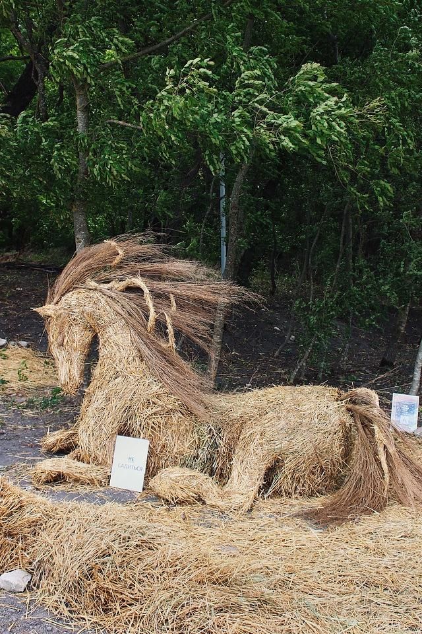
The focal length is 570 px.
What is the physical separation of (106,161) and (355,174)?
3.02 meters

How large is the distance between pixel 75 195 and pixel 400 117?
10.8 feet

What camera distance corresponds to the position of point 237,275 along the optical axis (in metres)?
9.93

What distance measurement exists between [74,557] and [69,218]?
4.54 meters

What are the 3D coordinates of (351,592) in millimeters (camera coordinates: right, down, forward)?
(662, 1292, 2699)

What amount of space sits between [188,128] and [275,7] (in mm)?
1796

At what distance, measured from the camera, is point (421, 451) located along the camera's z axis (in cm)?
459

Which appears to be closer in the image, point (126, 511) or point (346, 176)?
point (126, 511)

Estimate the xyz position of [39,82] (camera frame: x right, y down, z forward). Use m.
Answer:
(-1.89, -2.58, 6.31)

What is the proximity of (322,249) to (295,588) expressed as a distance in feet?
18.2

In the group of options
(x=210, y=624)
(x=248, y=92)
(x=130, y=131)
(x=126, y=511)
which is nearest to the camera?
(x=210, y=624)

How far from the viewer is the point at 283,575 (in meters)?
2.75

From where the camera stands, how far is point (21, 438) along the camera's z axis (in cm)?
474

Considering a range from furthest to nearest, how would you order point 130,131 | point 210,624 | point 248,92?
point 130,131 > point 248,92 > point 210,624

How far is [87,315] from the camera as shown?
3.96 metres

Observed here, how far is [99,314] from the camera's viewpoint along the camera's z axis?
3.96m

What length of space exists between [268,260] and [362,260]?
5580mm

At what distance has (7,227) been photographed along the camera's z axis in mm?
12383

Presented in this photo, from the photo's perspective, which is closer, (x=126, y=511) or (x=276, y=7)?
(x=126, y=511)

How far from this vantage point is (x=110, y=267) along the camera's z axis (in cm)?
435

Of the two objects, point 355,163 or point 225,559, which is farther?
point 355,163

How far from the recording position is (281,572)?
2779mm

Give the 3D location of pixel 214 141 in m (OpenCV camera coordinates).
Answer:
(0.03, -1.35, 4.43)
